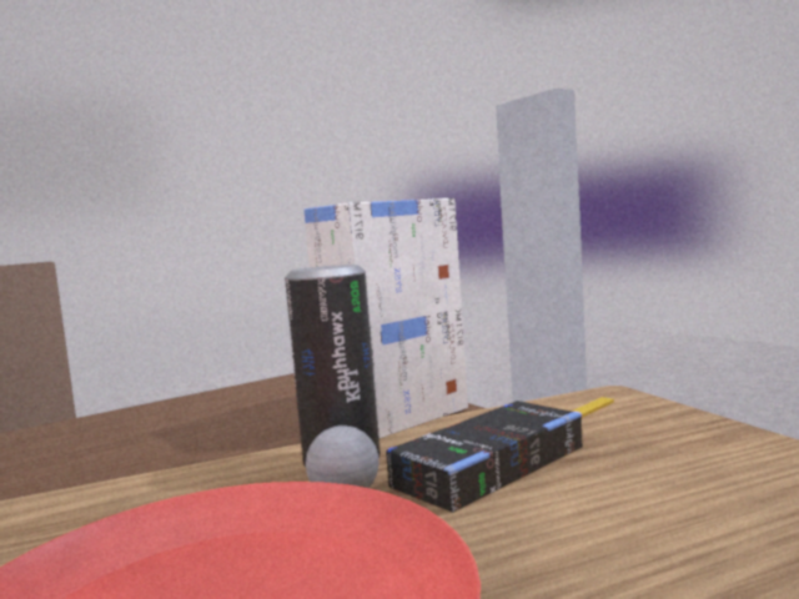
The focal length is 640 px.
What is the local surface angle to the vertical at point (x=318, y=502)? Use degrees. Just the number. 53
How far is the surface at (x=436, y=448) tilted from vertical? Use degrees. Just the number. 90
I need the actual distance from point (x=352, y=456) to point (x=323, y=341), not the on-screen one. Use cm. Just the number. 7.7
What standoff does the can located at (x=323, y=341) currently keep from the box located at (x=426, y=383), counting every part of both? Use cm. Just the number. 1.6
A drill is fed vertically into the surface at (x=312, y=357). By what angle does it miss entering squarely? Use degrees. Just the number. 90
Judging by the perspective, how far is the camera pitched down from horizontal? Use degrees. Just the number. 7
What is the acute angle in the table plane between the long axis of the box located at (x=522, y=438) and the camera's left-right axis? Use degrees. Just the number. 41
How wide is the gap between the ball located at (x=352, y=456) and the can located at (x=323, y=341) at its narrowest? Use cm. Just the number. 0.9
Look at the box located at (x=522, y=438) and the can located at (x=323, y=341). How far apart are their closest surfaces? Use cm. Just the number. 3.0
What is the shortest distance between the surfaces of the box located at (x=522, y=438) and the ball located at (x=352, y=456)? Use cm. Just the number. 0.6
